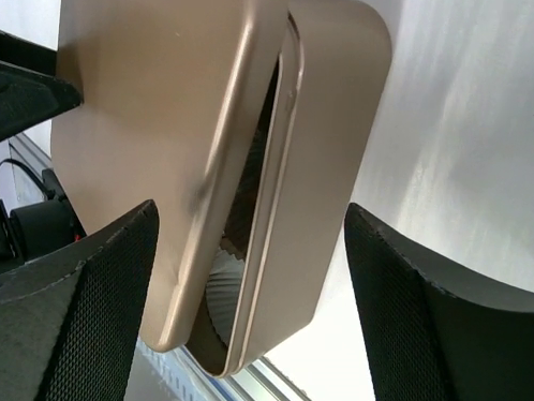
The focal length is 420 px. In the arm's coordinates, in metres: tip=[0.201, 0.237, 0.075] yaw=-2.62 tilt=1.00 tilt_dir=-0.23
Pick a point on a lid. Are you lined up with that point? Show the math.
Lid: pixel (174, 9)
Going straight down, the gripper lands at: (315, 191)
Offset right in the image ≈ -0.034 m
Offset up in the image ≈ 0.070 m
Image right, in the arm's axes = (cos(yaw), sin(yaw)) = (cos(-2.62), sin(-2.62)) = (-0.867, -0.498)
Image up, in the arm's axes = (-sin(yaw), cos(yaw)) = (0.498, -0.867)
Move = offset right × image right + offset up × image up = -0.034 × (-0.867, -0.498) + 0.070 × (0.498, -0.867) = (0.064, -0.044) m
Goal = tip + move = (0.201, 0.237) + (0.064, -0.044) = (0.265, 0.193) m
Distance to move = √(0.064² + (-0.044)²) = 0.078 m
Lined up (within 0.02 m)? 0.078 ≥ 0.02, so no
